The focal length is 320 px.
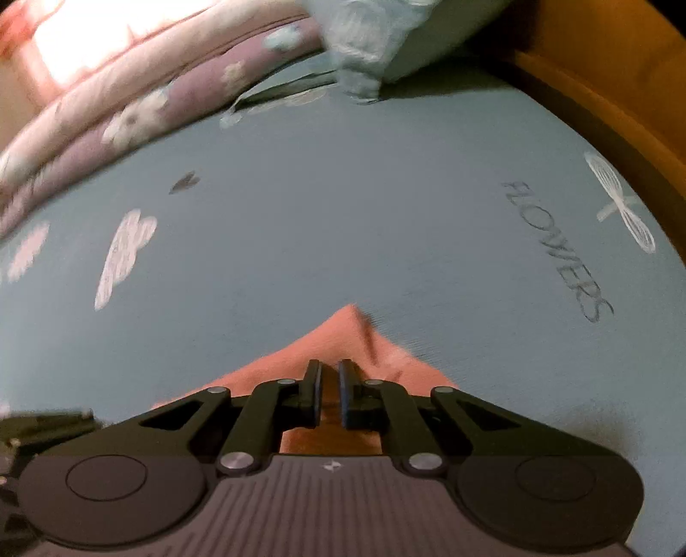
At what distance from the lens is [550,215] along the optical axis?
0.18m

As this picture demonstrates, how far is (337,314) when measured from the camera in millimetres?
160

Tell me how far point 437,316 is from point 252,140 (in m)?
0.30

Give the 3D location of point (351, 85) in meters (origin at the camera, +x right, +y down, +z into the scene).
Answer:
(0.024, -0.261, 0.333)

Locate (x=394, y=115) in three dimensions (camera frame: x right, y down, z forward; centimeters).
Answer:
(6.6, -19.2, 29.6)

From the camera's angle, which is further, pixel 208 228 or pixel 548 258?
pixel 208 228

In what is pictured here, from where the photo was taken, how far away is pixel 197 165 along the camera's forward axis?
1.100 feet

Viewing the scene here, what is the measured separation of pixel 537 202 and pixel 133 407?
1.025ft

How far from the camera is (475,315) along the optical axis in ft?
0.52

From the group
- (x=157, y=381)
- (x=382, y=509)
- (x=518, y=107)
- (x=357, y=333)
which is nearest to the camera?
(x=382, y=509)

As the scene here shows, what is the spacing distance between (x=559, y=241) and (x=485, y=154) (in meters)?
0.11

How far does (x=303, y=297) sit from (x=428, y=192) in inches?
4.69

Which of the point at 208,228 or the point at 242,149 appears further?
the point at 242,149

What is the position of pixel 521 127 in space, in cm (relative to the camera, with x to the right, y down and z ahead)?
(18.8, -16.8, 24.5)

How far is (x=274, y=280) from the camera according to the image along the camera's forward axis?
0.20 m

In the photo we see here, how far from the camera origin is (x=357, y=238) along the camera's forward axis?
20.8 centimetres

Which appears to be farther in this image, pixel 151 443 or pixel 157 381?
pixel 157 381

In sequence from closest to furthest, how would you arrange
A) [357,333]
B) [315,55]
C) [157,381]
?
[357,333]
[157,381]
[315,55]

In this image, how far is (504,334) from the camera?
0.15m

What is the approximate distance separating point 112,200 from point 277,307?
0.36 meters

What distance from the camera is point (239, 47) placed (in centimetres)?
37.6

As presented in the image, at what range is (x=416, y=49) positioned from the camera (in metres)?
0.26

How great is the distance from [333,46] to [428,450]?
42.2 centimetres
